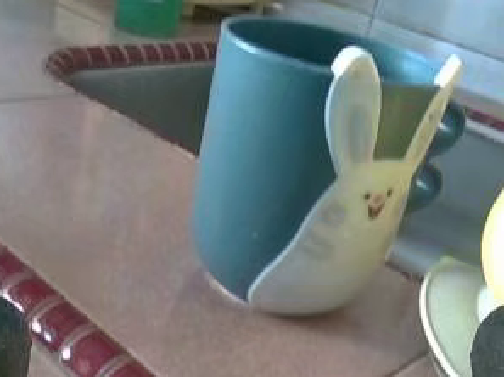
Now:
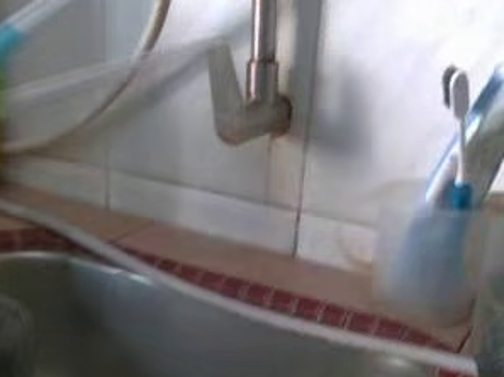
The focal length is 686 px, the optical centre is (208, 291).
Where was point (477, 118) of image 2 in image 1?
out of view
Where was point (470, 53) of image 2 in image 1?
out of view
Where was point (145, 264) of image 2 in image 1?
hidden
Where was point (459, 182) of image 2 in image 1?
out of view
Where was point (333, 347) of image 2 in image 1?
out of view
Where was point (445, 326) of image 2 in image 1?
out of view
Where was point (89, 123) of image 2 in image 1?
out of view
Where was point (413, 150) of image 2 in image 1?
out of view
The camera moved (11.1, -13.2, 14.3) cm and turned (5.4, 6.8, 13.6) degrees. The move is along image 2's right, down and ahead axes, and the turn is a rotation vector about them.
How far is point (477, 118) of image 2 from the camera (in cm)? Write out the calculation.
In image 1: out of view, so can't triangulate
Depth ≈ 35.6 cm
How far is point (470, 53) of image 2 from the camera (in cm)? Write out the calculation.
In image 1: out of view, so can't triangulate
Depth ≈ 41.7 cm
